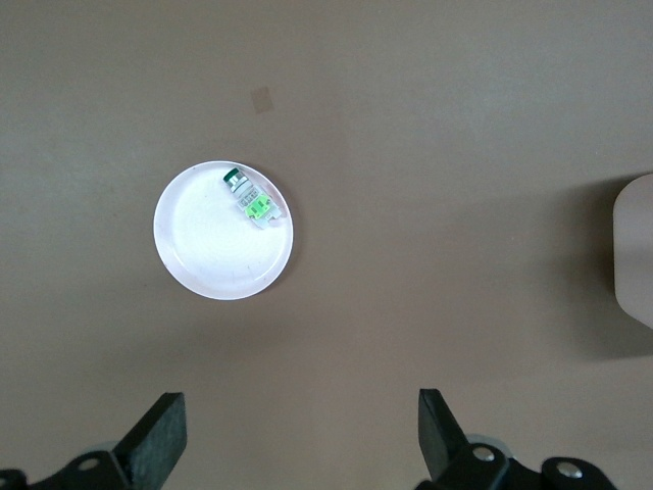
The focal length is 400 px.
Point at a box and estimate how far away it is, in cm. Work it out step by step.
Position in the image: (635, 250)
Opposite edges: (633, 181), (633, 317)
Apparent size = 317 − 181 = 136 px
Actual size ≈ 17.7 cm
Distance from the camera = focal length × actual size ÷ apparent size = 400 × 17.7 ÷ 136 = 52.1 cm
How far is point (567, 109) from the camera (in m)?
0.505
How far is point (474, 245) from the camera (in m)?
0.538
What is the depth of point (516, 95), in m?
0.503
